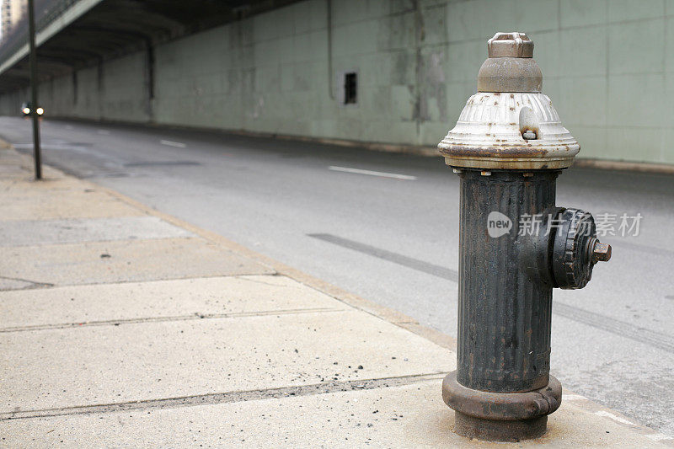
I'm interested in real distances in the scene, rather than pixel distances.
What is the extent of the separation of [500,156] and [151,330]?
8.84ft

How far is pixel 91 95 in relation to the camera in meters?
61.4

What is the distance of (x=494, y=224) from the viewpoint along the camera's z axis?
3.01 metres

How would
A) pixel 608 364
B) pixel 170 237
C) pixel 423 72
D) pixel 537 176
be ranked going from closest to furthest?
pixel 537 176 → pixel 608 364 → pixel 170 237 → pixel 423 72

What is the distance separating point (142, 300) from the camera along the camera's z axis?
5598 mm

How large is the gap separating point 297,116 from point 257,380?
24.7 metres

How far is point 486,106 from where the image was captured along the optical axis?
119 inches

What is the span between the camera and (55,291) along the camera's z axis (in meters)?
5.88

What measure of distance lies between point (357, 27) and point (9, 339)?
20.9m

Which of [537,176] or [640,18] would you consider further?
[640,18]

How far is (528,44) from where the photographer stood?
3037 mm

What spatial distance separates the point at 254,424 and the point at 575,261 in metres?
1.46

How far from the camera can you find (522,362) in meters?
3.08

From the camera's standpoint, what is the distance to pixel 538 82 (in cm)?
305

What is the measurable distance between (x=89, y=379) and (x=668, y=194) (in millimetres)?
9984

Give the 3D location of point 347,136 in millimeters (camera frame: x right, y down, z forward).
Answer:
(328, -2731, 25141)

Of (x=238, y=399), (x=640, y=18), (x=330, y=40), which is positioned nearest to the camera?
(x=238, y=399)

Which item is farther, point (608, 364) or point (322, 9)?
point (322, 9)

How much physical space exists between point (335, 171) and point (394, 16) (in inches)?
305

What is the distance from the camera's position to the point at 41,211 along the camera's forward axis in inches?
413

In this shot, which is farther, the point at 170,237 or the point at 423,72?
the point at 423,72

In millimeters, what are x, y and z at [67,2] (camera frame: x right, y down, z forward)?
(-14591, -12057, 43719)

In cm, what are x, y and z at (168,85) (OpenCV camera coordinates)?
(-871, -720, 4178)
